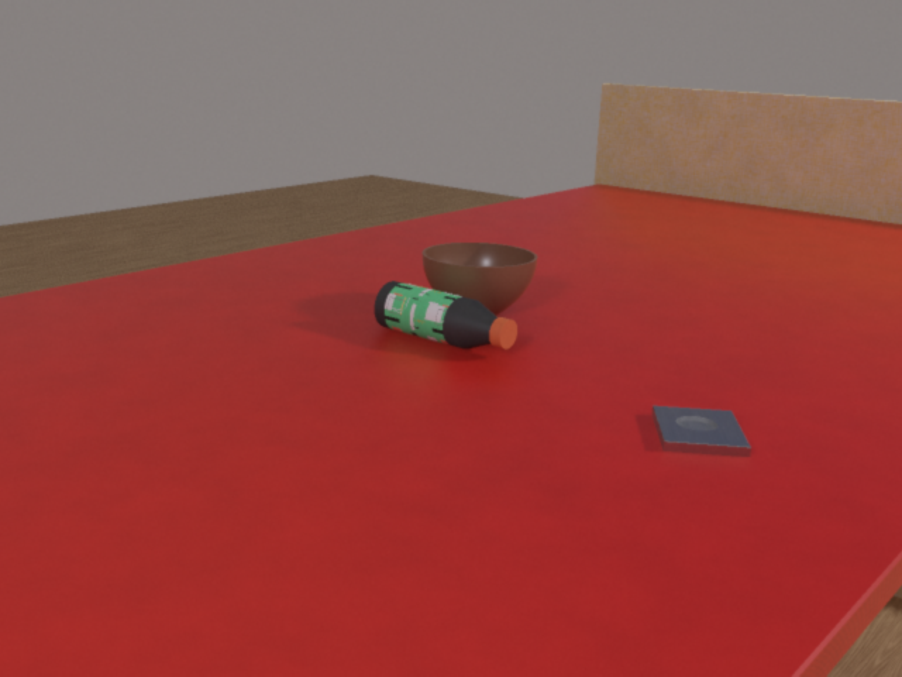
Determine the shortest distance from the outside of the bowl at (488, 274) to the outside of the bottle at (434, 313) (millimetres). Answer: 30
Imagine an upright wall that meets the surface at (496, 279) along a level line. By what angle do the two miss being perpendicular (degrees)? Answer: 79
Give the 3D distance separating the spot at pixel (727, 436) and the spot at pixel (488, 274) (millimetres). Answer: 360
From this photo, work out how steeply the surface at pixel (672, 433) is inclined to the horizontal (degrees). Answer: 1
